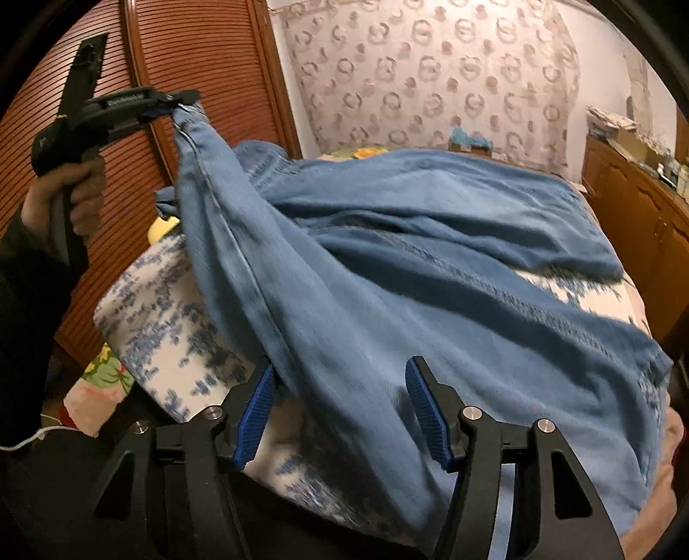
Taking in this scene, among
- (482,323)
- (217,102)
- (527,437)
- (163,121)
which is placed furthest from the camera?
(217,102)

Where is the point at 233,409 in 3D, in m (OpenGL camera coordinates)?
(-0.036, -0.038, -0.077)

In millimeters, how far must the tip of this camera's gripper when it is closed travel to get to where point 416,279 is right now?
84

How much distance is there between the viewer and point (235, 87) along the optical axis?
87.8 cm

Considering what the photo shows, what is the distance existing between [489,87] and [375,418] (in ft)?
7.045

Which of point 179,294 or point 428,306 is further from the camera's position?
point 179,294

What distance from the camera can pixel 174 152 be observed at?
74.2cm

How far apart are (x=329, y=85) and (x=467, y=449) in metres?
2.378

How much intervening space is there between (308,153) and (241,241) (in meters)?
2.410

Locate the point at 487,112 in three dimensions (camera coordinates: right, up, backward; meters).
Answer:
(1.050, 1.311, -1.382)

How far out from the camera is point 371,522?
98mm

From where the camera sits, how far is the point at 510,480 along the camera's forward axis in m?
0.084

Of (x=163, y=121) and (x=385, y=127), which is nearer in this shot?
(x=163, y=121)

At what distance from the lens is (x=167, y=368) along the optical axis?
18.5cm

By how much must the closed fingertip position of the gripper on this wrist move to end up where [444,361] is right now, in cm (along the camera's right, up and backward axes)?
(5.6, -0.1, -0.8)

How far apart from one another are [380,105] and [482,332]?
2145 mm

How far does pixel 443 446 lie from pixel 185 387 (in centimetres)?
18.4

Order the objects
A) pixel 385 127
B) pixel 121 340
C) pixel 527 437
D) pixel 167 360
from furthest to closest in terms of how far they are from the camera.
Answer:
pixel 385 127, pixel 121 340, pixel 167 360, pixel 527 437

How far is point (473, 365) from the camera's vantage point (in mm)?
134

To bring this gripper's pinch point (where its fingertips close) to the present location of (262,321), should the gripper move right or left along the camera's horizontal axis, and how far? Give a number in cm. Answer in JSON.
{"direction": "left", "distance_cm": 3.6}

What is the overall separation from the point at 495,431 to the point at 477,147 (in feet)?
6.471

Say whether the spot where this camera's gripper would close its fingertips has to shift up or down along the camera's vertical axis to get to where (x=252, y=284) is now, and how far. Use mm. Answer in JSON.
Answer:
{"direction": "up", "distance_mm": 41}

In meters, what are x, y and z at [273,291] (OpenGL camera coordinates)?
(-0.029, 0.001, -0.113)

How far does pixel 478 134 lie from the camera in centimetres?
153.7

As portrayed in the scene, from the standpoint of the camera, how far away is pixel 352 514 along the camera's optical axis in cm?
10.3

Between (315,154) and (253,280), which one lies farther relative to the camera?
(315,154)

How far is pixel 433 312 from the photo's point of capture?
169mm
